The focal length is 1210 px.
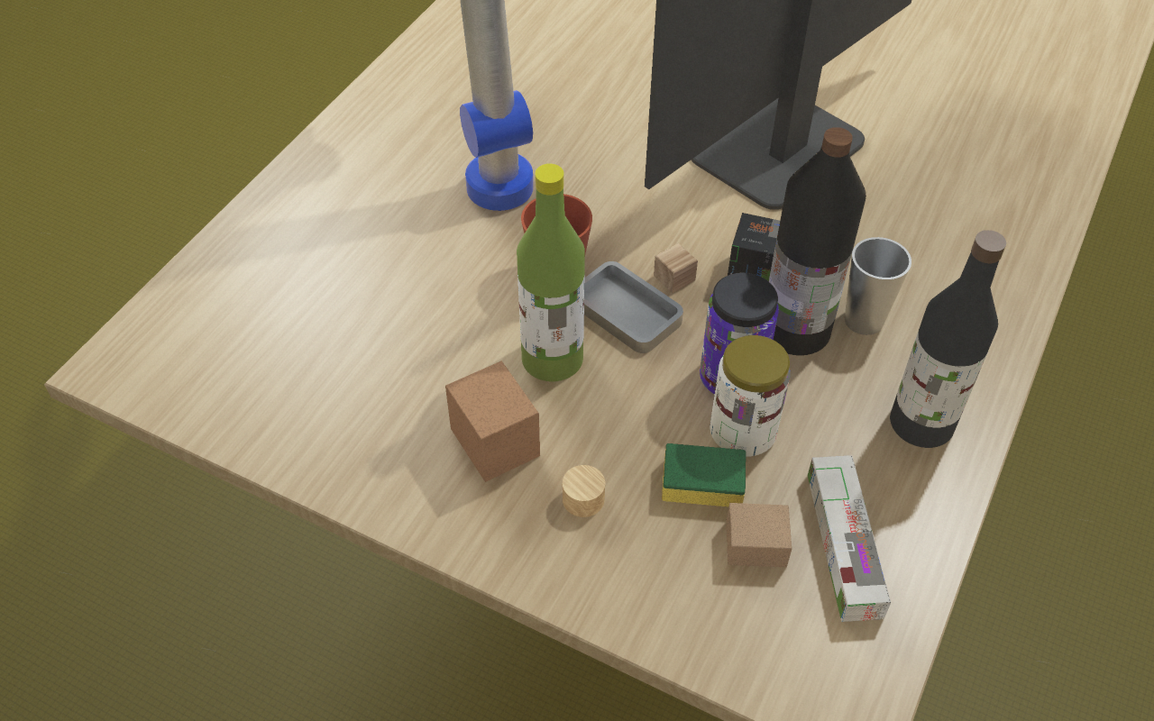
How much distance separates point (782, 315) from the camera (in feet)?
4.773

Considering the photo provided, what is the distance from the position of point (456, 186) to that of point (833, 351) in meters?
0.571

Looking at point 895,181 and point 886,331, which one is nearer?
point 886,331

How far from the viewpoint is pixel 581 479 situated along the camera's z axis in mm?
1337

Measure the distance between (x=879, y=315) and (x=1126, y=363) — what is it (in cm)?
121.8

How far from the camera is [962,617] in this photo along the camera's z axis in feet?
6.844

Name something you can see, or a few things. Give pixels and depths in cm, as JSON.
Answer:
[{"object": "cube", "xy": [675, 268], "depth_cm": 153.5}]

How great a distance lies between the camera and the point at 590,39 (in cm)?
190.6

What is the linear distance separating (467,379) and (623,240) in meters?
0.369

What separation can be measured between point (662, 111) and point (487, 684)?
3.401 ft

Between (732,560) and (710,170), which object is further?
(710,170)

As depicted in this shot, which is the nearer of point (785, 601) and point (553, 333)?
point (785, 601)

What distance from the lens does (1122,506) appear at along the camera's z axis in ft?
7.325

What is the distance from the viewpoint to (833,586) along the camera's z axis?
1.289 meters

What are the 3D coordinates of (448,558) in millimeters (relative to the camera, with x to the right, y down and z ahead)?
(-139, 214, 1311)

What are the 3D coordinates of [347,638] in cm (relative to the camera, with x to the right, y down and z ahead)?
(-39.0, 47.3, 205.5)

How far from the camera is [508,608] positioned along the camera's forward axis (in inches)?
50.44

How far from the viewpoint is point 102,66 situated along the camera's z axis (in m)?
3.051
